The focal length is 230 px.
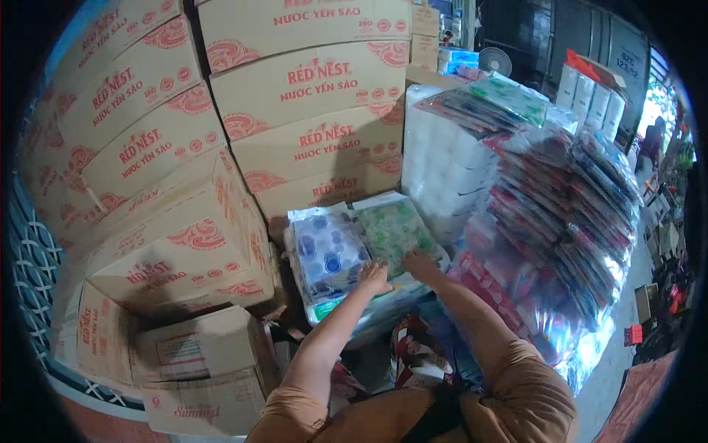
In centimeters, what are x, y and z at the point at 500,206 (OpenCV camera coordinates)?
(32.9, -3.1, 44.7)

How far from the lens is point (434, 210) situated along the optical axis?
29.23 inches

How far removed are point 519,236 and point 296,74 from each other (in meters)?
0.687

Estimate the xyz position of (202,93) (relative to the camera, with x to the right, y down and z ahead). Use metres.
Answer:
(-0.424, -0.347, 0.440)

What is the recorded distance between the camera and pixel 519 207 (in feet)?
1.323

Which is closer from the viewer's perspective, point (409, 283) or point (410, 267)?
point (410, 267)

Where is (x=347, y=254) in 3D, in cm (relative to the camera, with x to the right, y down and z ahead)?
(-2.9, 10.5, 67.5)

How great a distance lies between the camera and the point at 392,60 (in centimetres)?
55.8

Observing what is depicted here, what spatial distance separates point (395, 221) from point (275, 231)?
0.473 metres

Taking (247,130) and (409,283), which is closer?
(247,130)

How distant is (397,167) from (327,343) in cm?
73.3

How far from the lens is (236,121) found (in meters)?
0.539

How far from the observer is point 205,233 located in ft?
1.319

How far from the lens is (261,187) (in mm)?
743

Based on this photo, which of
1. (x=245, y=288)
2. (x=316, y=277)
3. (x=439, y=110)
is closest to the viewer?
(x=439, y=110)

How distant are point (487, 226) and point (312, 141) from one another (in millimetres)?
567

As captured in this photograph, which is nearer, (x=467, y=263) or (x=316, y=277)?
(x=467, y=263)

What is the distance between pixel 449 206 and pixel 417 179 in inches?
6.83

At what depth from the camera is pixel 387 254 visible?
70.2 centimetres

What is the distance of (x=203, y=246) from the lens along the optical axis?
41.9 cm

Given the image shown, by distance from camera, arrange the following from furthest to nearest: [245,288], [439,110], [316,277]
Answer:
1. [316,277]
2. [245,288]
3. [439,110]

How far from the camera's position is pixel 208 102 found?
46.1cm

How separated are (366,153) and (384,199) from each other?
0.624 feet
